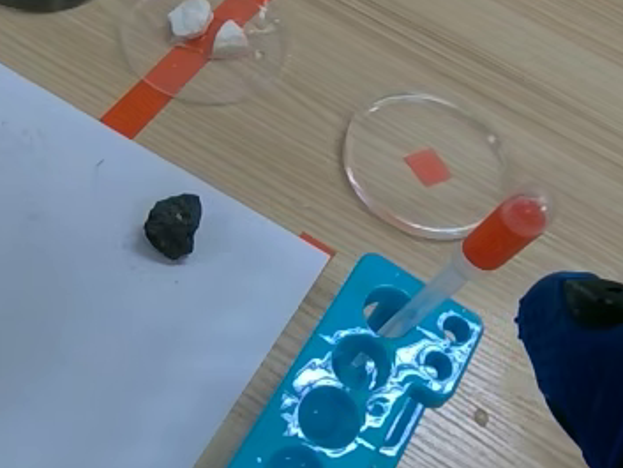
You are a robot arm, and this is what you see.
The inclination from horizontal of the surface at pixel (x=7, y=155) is 0°.
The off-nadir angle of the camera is 34°.
